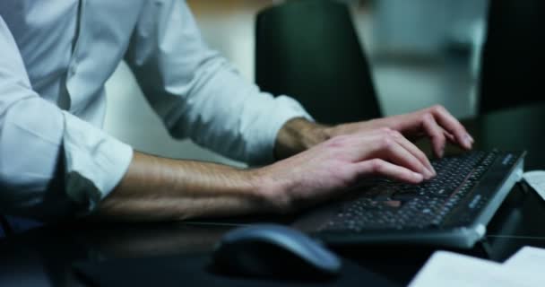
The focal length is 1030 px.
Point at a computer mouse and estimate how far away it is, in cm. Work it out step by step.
Pixel: (273, 254)
Edges: (214, 247), (340, 260)
Apparent size = sqrt((340 - 214)^2 + (260 - 247)^2) = 127 px
Real size ≈ 10.5 cm
Depth = focal length * real size / apparent size = 1030 * 10.5 / 127 = 85.2 cm
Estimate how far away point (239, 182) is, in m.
1.072
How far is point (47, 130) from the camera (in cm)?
103.2
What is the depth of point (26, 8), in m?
1.153
